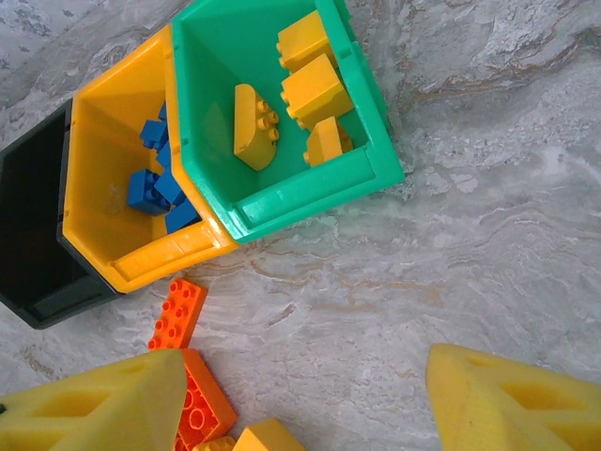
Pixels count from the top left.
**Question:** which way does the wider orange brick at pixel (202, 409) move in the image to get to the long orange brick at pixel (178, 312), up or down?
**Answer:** up

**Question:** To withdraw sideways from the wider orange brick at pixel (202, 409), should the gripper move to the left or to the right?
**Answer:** right

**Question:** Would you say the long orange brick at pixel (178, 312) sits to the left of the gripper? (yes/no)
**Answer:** Yes

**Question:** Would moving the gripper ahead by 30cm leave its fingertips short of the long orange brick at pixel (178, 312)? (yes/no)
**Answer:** No

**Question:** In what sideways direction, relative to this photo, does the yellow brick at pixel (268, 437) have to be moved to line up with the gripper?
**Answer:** right

